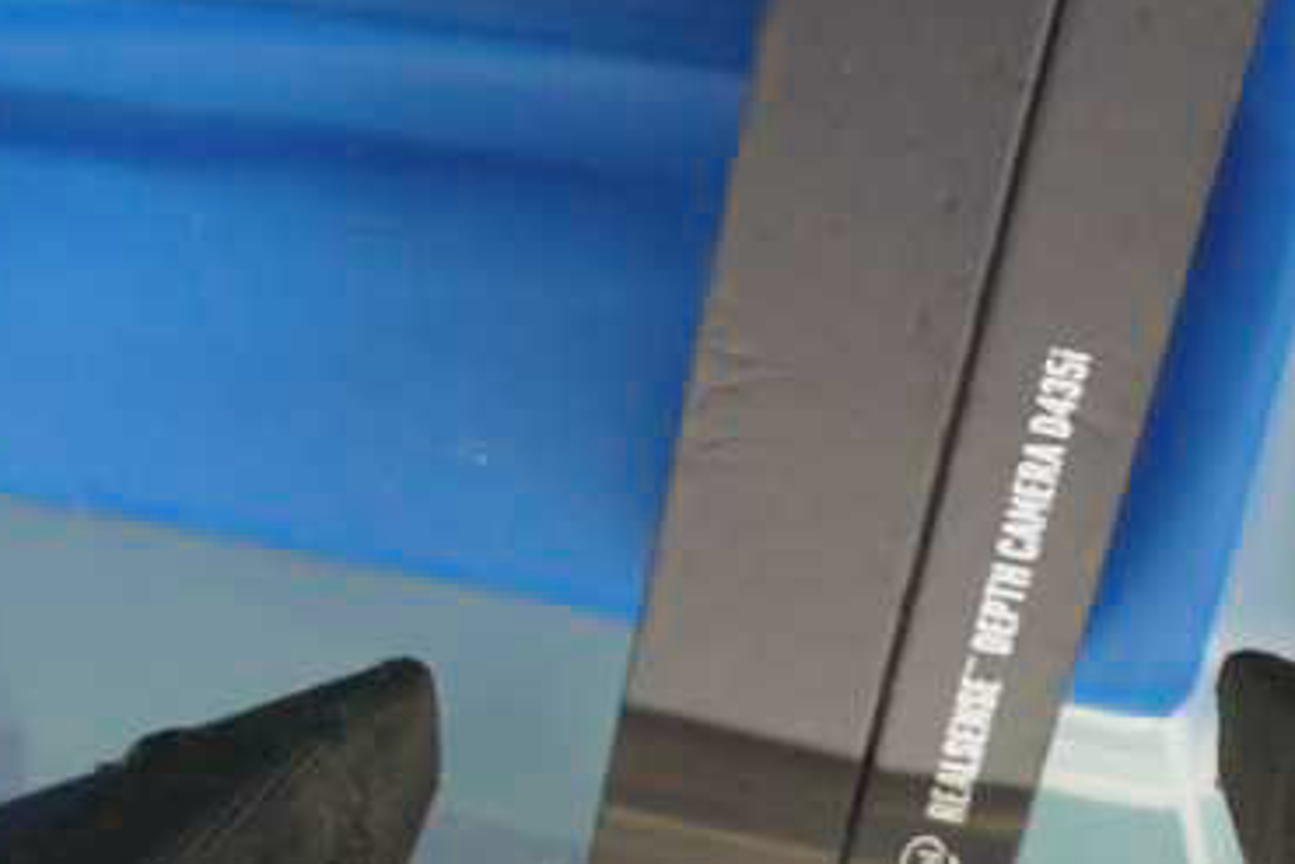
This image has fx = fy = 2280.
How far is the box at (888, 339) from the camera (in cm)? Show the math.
Physical size ≈ 5.1 cm
Edge pixels: (707, 297), (1150, 400)
Size in the image = √((1150 − 707)² + (400 − 297)²) = 455 px
Depth = focal length × physical size / size in the image = 2280 × 5.1 / 455 = 25.6 cm
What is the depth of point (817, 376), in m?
0.258
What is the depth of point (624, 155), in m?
0.340
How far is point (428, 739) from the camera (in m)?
0.153
